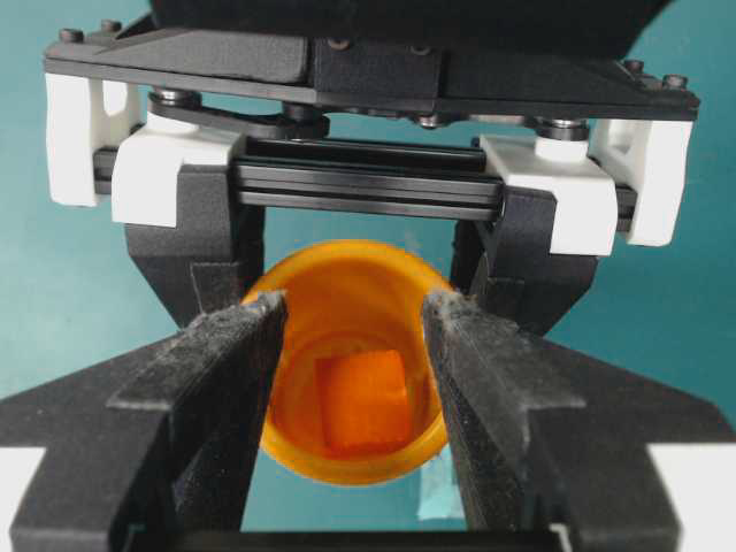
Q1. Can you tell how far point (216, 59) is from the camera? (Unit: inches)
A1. 5.2 inches.

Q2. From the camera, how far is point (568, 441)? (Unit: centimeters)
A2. 8.2 centimeters.

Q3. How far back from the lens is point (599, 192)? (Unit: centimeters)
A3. 14.0 centimeters.

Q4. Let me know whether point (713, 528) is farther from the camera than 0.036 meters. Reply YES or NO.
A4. YES.

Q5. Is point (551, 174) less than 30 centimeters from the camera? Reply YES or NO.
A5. YES.

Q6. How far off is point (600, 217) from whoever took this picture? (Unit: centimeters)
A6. 14.1 centimeters.

